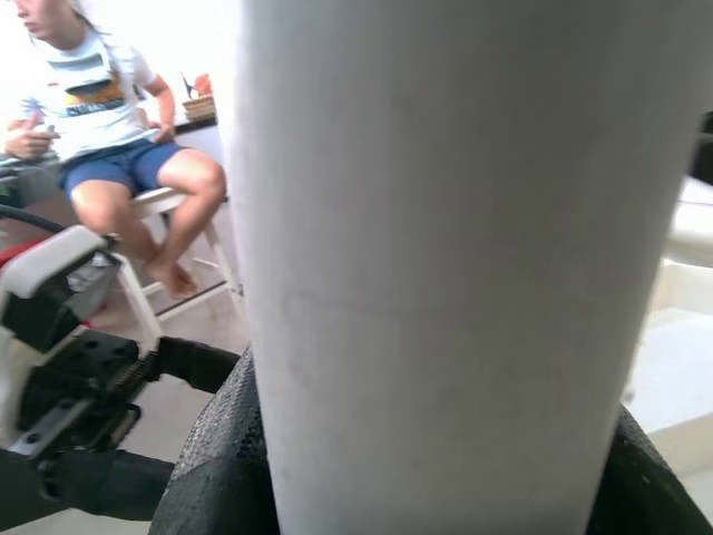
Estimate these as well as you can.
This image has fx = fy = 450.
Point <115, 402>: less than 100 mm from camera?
No.

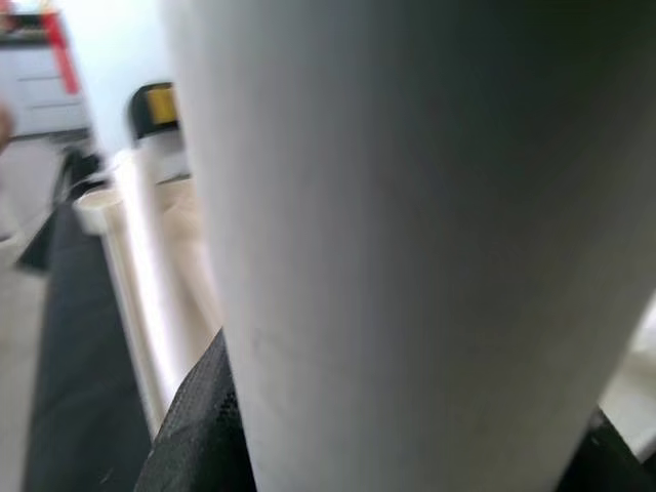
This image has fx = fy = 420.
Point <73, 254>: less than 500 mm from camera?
Yes.

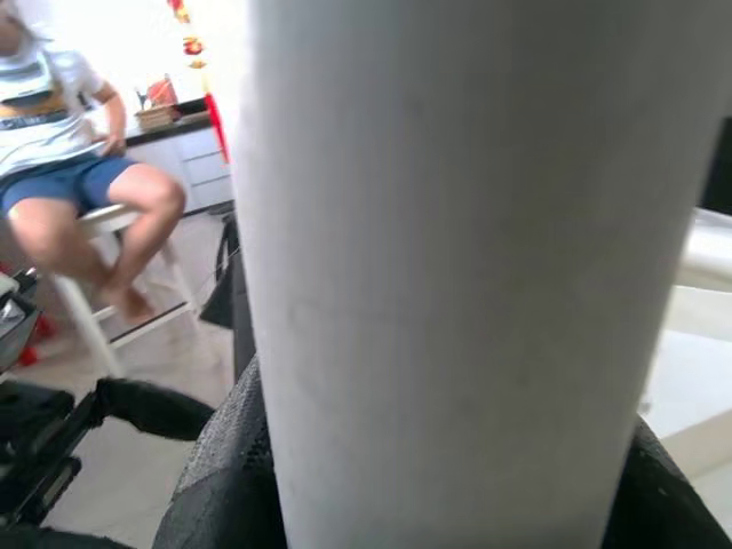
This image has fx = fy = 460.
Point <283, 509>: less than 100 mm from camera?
Yes.

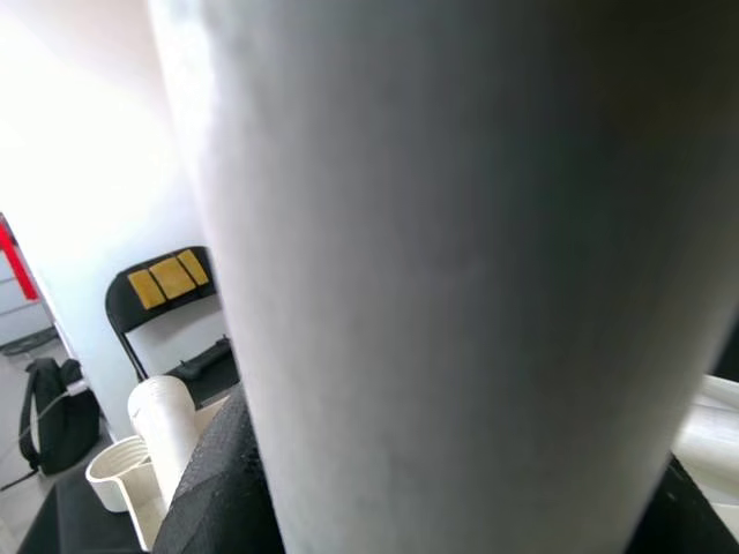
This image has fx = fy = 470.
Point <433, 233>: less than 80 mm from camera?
Yes.

